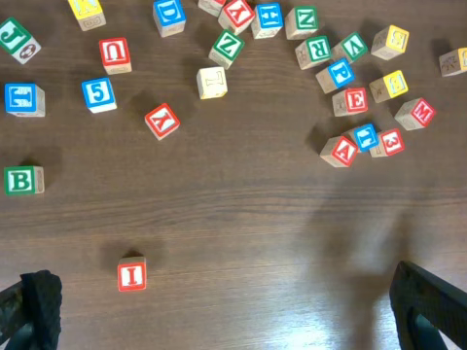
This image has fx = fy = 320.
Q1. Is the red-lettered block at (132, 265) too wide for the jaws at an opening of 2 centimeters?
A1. yes

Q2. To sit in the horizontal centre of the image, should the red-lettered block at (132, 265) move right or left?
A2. right

